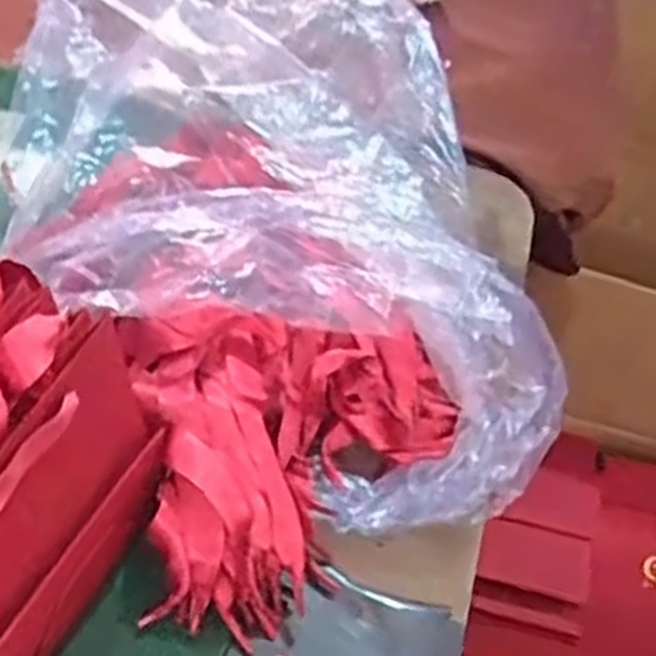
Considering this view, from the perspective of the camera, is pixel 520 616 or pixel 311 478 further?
pixel 520 616

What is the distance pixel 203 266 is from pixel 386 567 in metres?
0.19

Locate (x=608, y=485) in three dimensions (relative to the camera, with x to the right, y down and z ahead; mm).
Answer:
(260, 148, 877)

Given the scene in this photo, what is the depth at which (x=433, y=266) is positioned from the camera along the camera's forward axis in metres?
0.49

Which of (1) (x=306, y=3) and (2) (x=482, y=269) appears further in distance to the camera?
(1) (x=306, y=3)

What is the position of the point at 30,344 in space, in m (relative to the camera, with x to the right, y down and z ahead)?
(-0.112, 0.006, 0.342)

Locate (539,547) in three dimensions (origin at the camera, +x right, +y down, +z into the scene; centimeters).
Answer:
(18.3, 19.1, 80.8)

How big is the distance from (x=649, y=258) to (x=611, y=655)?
2.017 ft

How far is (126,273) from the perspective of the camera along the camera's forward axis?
1.561 ft

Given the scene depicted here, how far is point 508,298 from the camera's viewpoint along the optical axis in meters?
0.49

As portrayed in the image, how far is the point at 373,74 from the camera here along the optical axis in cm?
66.5

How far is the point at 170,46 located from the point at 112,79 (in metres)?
0.05

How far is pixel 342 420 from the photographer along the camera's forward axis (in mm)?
503

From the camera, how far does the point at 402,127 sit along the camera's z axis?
630 millimetres

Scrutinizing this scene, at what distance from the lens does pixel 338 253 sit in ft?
1.68

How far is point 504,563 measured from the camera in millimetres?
791

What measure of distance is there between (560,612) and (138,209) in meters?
0.52

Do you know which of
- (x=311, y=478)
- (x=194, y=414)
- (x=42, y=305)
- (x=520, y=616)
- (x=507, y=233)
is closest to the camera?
(x=42, y=305)

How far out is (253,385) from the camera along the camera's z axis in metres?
0.47

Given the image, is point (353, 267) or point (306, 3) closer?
point (353, 267)

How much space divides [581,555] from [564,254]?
0.897ft

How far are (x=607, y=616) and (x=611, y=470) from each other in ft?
0.48

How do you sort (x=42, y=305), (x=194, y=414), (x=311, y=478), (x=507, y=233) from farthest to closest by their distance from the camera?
(x=507, y=233)
(x=311, y=478)
(x=194, y=414)
(x=42, y=305)
